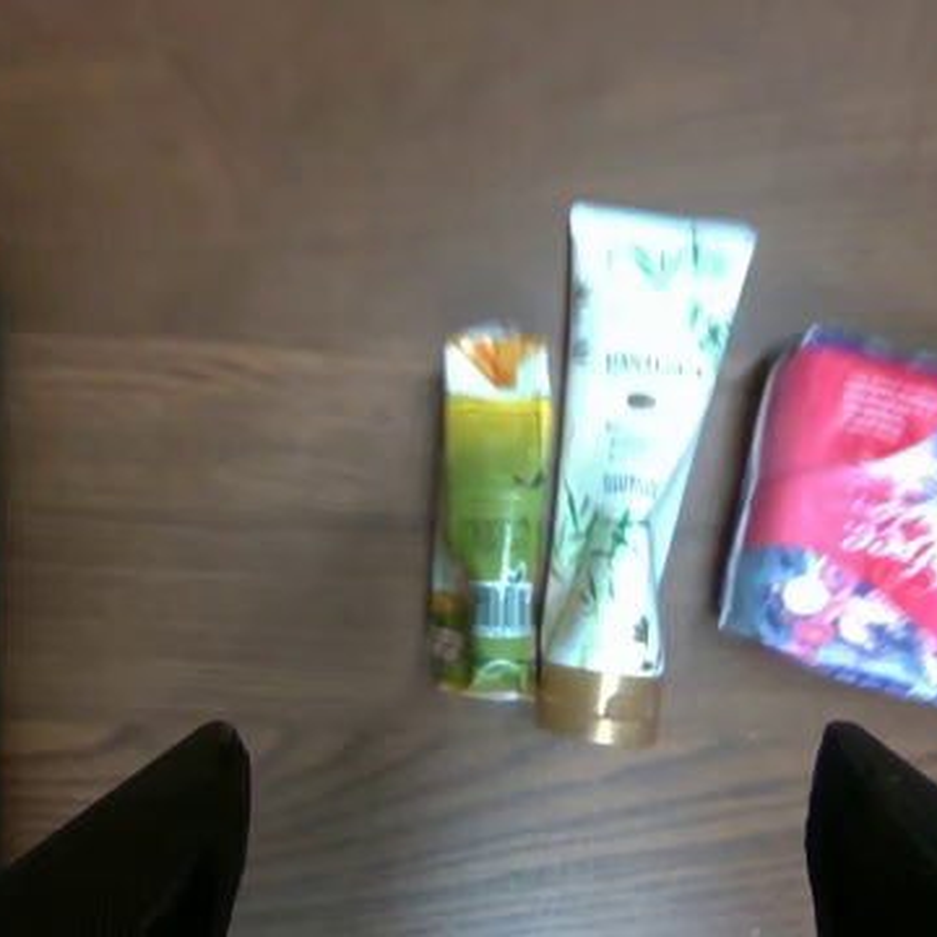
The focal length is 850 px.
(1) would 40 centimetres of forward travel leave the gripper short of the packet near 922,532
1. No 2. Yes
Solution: 1
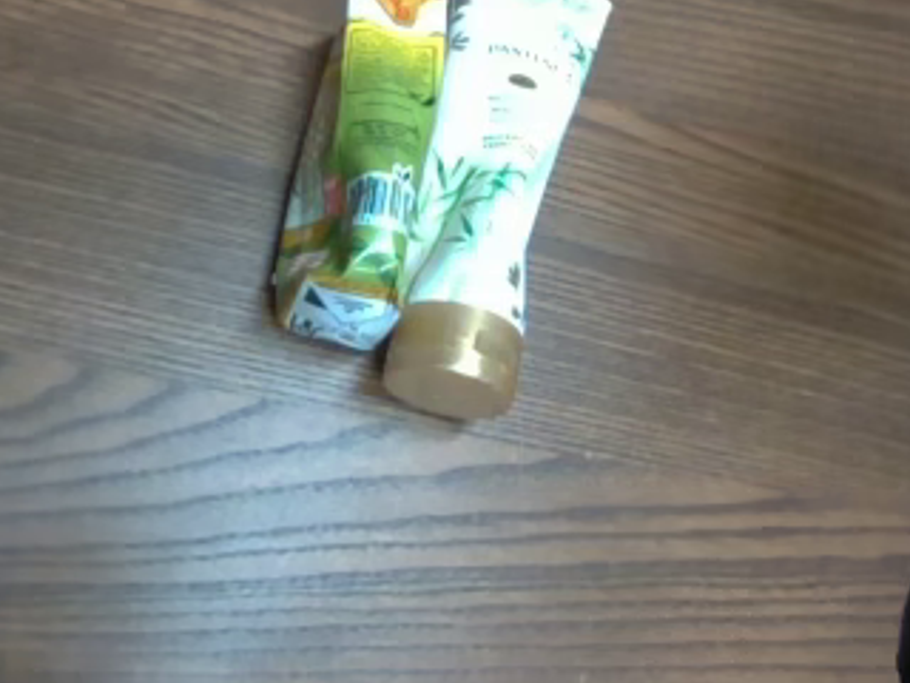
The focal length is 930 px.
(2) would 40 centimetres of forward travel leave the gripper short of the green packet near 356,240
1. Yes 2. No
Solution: 2
